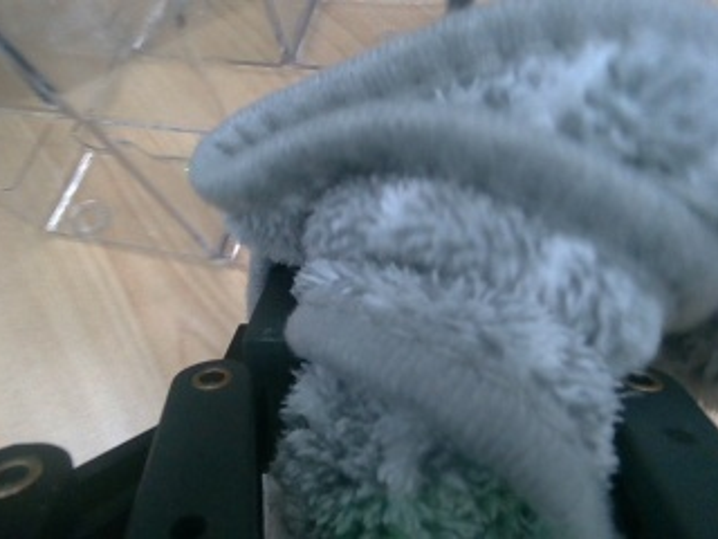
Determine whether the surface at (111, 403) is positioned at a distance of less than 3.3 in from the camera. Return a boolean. False
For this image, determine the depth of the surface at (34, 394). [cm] That's 16.8 cm.
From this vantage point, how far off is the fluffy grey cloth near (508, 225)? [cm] 6.6 cm or so.
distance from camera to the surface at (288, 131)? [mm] Roughly 74 mm from the viewpoint.
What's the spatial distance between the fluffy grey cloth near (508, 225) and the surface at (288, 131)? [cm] That's roughly 3.5 cm.
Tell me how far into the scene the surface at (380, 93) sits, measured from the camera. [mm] I'd estimate 71 mm.
